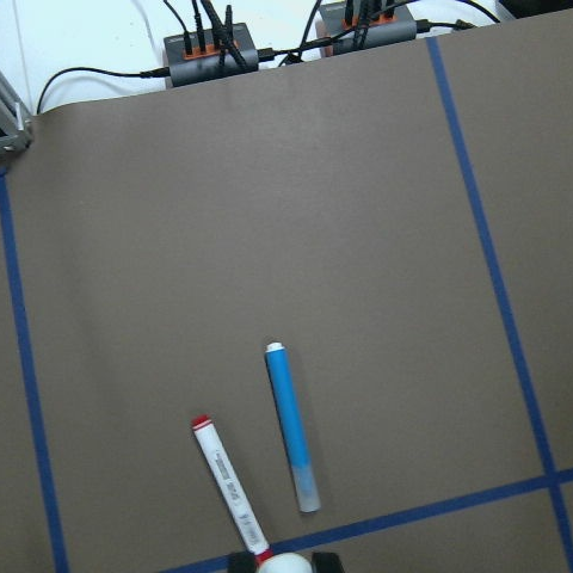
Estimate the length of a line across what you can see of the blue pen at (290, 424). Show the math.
Real size ≈ 13.8 cm
Edges: (273, 343), (310, 512)
Size in pixels = √((310 - 273)² + (512 - 343)²) = 173 px
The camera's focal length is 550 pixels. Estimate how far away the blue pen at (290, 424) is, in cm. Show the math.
Depth = focal length × real size / size in pixels = 550 × 13.8 / 173 = 43.9 cm
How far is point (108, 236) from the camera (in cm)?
46.4
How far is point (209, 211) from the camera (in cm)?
47.1
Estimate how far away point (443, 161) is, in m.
0.487
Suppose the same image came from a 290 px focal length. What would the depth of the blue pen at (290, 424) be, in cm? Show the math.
Depth = focal length × real size / size in pixels = 290 × 13.8 / 173 = 23.1 cm
